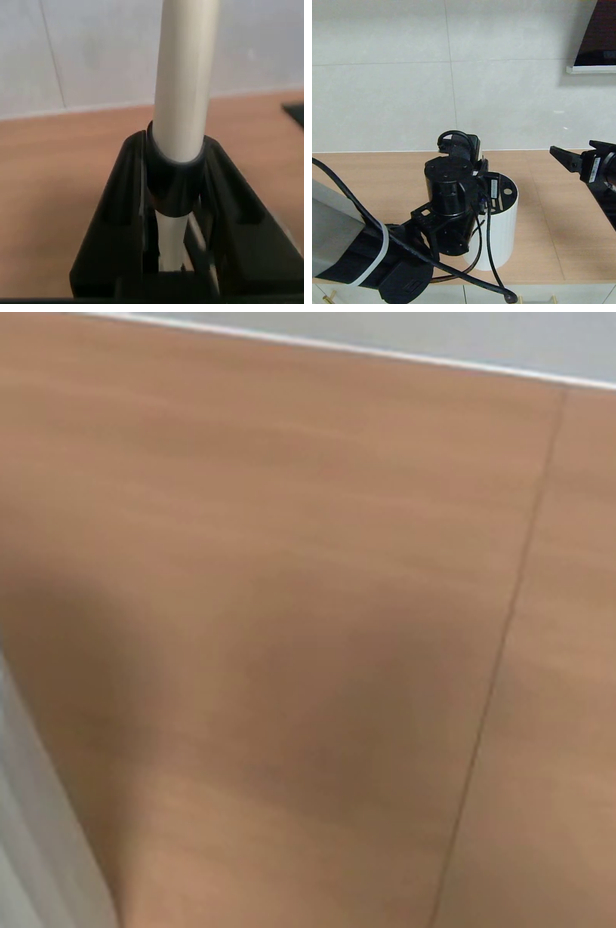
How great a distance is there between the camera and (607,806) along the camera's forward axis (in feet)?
1.612

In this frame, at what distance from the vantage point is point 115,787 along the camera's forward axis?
1.640ft

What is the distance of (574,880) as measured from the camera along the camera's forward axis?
0.467m

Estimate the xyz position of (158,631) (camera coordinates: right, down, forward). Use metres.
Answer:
(-0.085, 0.006, 0.562)

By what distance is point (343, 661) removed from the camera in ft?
1.796

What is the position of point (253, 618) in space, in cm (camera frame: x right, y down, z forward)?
(-3.2, -0.1, 56.6)

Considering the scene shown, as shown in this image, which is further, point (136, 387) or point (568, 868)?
point (136, 387)

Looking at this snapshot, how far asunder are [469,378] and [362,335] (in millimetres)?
75

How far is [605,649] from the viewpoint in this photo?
550 mm

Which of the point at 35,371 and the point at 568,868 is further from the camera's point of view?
the point at 35,371

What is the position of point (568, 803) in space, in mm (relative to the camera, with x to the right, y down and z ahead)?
(120, 85, 493)

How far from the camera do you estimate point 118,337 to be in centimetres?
70.5

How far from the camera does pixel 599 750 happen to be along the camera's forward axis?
51.1 centimetres

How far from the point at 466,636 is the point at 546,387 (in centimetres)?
18.4

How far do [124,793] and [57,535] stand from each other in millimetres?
192

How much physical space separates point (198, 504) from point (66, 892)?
1.070 ft

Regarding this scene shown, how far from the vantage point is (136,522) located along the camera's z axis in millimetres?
618

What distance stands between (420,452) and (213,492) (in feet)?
0.426

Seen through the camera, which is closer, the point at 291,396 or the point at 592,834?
the point at 592,834

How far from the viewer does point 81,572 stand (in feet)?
1.936

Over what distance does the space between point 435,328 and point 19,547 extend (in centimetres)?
29.3
